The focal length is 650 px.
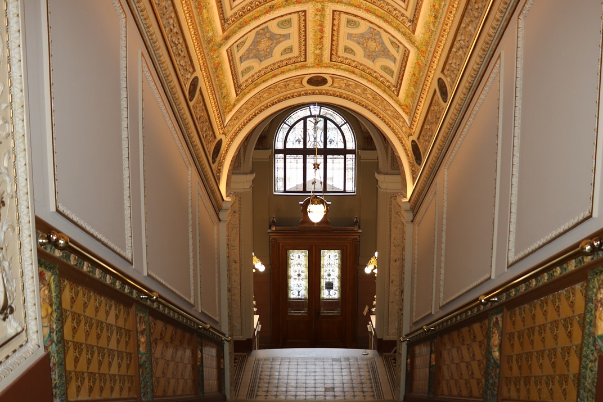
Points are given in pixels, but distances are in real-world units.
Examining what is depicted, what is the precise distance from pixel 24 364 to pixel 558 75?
117 inches

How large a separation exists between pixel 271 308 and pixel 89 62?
13.5 metres

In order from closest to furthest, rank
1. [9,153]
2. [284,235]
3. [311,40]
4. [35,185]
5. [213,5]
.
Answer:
[9,153]
[35,185]
[213,5]
[311,40]
[284,235]

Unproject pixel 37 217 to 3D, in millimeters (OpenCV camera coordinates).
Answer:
(-1117, 72, 2775)

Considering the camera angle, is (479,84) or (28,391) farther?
(479,84)

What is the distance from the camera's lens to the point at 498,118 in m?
4.82

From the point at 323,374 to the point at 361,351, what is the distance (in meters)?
1.95

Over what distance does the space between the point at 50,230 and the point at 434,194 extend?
228 inches

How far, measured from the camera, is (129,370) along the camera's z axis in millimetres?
4303

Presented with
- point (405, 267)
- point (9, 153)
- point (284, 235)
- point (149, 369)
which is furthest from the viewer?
point (284, 235)

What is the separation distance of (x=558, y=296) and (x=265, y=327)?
45.3ft

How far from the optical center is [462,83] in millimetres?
5960

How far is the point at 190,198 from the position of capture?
709cm

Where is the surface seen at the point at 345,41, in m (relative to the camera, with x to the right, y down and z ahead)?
(0.56, -2.05, 8.31)

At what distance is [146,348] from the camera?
4.65 metres

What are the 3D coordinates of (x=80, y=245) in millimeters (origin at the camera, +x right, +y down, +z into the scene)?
(-1099, 224, 3251)

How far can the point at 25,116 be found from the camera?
93.6 inches

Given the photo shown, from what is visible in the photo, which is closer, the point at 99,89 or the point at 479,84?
the point at 99,89

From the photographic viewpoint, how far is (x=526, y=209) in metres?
4.07

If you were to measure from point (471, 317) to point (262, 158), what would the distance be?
11511mm

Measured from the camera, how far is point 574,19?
3.31 metres

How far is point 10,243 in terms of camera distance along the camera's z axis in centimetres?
229

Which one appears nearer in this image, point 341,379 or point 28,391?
point 28,391
